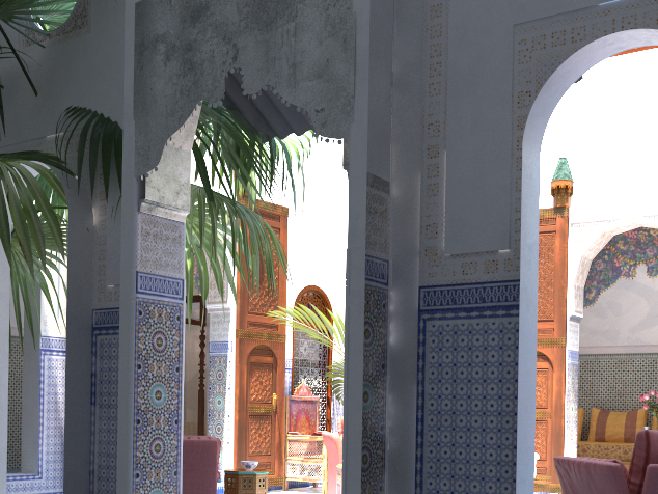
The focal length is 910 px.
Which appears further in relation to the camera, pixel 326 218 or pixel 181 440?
pixel 326 218

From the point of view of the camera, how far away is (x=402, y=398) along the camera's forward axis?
11.1 ft

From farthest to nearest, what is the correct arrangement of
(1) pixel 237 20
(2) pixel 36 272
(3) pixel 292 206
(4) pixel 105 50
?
1. (3) pixel 292 206
2. (2) pixel 36 272
3. (4) pixel 105 50
4. (1) pixel 237 20

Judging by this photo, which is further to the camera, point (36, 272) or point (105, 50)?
point (36, 272)

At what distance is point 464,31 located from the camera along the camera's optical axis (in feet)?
11.3

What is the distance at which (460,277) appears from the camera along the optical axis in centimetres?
329

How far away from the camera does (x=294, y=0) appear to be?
11.7 feet

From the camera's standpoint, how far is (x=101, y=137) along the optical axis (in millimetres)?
4572

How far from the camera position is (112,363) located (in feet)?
14.2

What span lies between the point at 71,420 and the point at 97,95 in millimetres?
1564

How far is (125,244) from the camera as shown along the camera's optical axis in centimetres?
394

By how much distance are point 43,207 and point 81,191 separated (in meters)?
0.20

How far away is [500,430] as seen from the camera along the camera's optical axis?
3.10m

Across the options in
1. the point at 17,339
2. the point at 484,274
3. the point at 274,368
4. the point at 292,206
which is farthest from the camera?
the point at 17,339

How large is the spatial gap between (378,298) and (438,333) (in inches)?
10.5

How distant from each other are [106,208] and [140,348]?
35.5 inches

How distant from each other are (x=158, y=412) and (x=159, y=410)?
0.01 metres

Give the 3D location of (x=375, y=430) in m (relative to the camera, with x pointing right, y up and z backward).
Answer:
(0.17, -0.67, -3.32)

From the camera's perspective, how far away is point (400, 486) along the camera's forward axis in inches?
130

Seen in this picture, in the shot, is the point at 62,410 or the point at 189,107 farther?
the point at 62,410

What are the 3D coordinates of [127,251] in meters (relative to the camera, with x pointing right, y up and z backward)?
(-0.85, -0.03, -3.93)

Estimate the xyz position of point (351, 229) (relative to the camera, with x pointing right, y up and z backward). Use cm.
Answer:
(8, 6, -326)

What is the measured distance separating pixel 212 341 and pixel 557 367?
299 cm
